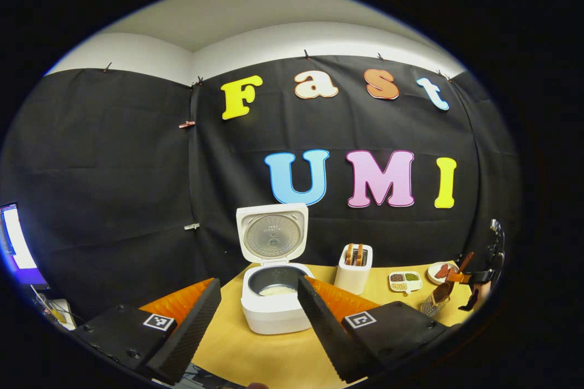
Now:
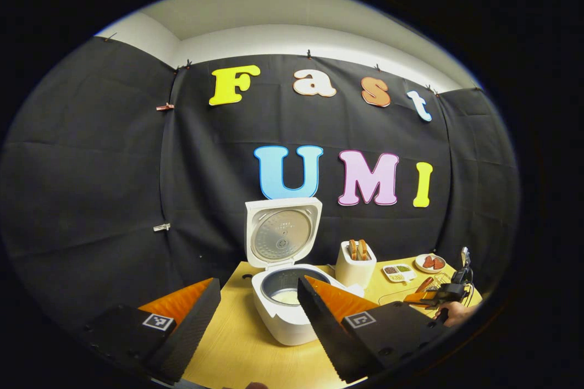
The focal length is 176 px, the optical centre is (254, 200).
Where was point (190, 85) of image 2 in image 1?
[205, 101]
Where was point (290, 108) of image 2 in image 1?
[294, 114]
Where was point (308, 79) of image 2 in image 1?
[308, 82]
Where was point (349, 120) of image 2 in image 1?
[355, 118]
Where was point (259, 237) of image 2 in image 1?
[250, 237]
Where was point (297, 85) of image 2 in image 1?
[298, 90]
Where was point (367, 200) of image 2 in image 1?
[379, 201]
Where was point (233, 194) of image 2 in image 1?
[250, 198]
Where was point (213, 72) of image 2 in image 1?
[222, 87]
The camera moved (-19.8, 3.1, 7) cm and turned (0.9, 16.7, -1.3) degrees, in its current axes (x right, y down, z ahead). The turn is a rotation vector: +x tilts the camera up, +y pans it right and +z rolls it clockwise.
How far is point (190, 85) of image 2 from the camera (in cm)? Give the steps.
In image 1: (205, 101)
Lens distortion: too large to triangulate
Estimated depth ~ 79.0 cm
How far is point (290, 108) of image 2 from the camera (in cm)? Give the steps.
In image 1: (294, 114)
Lens distortion: too large to triangulate
Estimated depth ~ 75.4 cm
